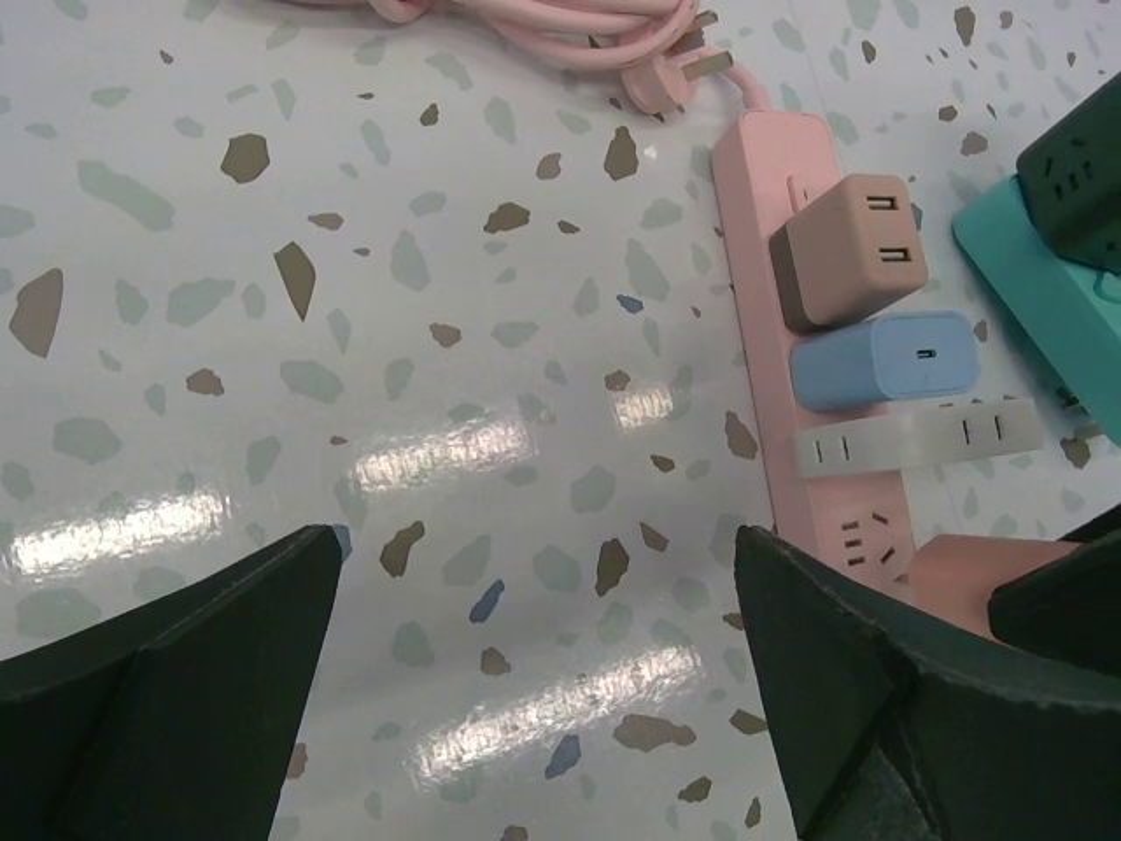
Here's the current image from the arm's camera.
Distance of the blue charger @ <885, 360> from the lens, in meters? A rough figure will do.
0.21 m
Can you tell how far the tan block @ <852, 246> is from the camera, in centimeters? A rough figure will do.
22 cm
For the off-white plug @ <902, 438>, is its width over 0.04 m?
No
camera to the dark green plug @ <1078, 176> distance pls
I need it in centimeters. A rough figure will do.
28 cm
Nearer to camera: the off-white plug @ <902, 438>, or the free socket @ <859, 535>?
The off-white plug
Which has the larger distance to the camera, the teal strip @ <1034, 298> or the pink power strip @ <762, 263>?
The teal strip
